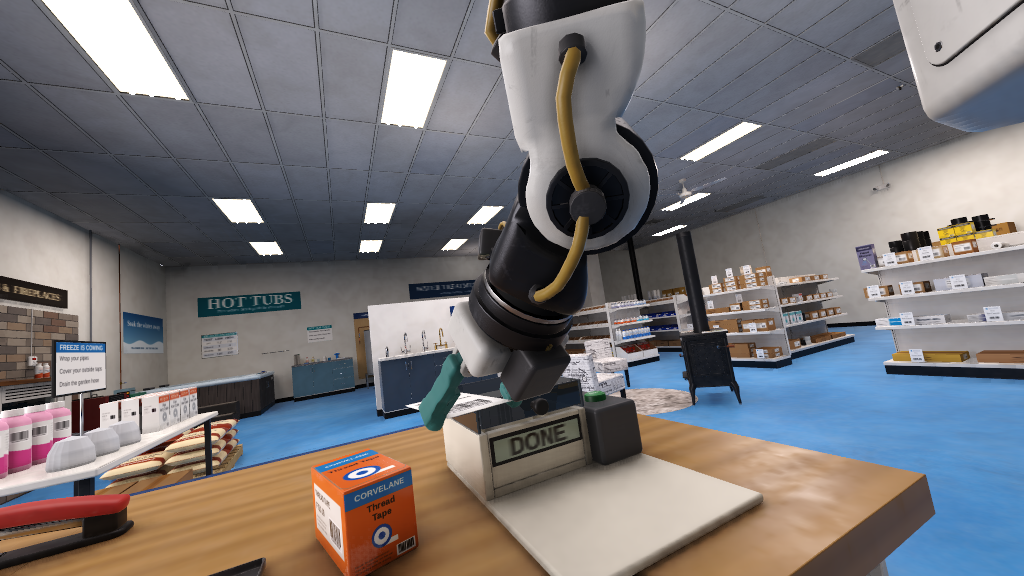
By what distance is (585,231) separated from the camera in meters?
0.157

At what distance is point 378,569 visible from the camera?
0.983ft

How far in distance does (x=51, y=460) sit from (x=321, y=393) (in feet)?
28.713

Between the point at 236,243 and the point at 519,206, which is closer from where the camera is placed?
the point at 519,206

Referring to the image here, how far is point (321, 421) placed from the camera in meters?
5.906

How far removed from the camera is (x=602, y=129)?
14.9cm

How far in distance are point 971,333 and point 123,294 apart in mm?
12741

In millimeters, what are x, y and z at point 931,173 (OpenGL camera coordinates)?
(8866, 2420, -7613)

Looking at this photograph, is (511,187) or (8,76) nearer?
(8,76)

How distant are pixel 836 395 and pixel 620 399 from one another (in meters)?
4.474

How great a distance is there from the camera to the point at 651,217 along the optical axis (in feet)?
33.946

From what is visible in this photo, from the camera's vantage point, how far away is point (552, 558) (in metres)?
0.271

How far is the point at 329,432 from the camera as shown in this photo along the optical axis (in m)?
5.004

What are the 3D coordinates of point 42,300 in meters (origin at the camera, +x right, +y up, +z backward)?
(-6.526, -0.174, -5.007)

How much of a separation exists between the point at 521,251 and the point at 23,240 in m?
8.041

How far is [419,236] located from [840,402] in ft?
27.054

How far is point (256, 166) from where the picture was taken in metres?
4.850

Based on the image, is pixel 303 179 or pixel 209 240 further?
pixel 209 240

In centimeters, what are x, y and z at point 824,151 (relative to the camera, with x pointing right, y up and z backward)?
(614.1, 268.3, -707.9)

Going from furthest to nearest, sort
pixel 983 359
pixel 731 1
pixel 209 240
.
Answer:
pixel 209 240, pixel 983 359, pixel 731 1

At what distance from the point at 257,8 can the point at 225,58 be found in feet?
2.278

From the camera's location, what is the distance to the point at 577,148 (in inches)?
5.75

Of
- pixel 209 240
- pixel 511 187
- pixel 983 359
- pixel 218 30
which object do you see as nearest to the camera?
pixel 218 30
